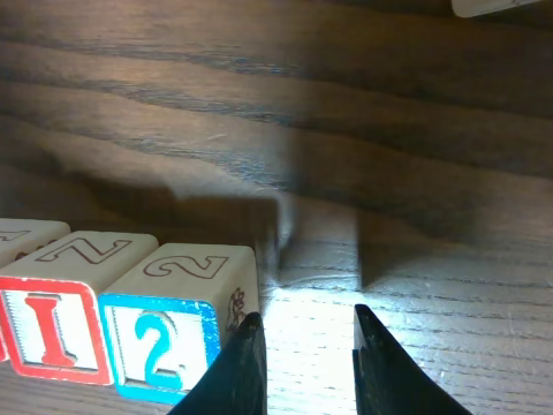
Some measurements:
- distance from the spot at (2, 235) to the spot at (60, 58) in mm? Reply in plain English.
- Looks like 52 millimeters.
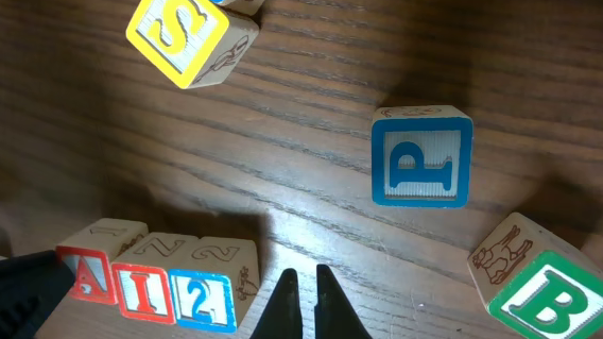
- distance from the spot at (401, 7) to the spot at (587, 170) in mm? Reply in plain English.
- Looks like 89 millimeters.
